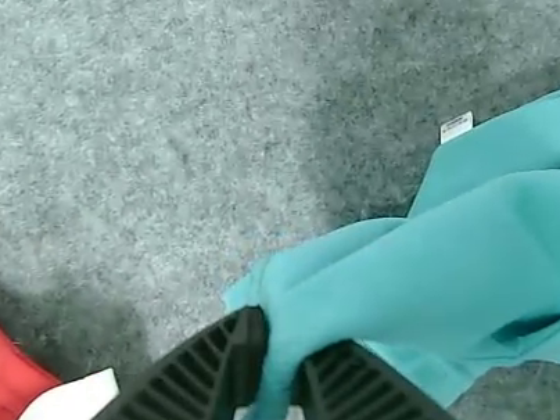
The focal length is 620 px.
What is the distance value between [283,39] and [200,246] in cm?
9.5

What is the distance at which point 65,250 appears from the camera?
280mm

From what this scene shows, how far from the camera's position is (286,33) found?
10.45 inches

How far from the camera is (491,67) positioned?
254mm

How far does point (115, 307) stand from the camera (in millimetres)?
278

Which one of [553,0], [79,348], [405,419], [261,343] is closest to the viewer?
[405,419]

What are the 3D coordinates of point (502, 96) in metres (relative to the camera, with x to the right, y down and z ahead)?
(0.091, -0.046, 0.253)

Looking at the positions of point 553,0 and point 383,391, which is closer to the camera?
point 383,391

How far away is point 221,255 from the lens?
0.271 metres

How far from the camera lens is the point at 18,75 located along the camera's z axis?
0.282 meters

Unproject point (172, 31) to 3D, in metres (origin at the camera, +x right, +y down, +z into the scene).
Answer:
(-0.046, -0.077, 0.272)

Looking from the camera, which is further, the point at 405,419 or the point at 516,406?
the point at 516,406

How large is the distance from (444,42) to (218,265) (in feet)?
0.437

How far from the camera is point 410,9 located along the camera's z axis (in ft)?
0.846

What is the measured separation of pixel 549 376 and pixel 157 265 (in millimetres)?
171

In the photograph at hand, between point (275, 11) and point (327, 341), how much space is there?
0.181 meters

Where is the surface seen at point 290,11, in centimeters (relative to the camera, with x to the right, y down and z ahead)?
(0.4, -8.3, 26.5)

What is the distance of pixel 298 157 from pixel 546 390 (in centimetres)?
14.1

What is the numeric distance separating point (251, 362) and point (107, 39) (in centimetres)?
20.0

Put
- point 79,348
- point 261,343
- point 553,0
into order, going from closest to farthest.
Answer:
point 261,343, point 553,0, point 79,348

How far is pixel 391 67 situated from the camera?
0.259 metres

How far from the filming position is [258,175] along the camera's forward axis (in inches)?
10.55
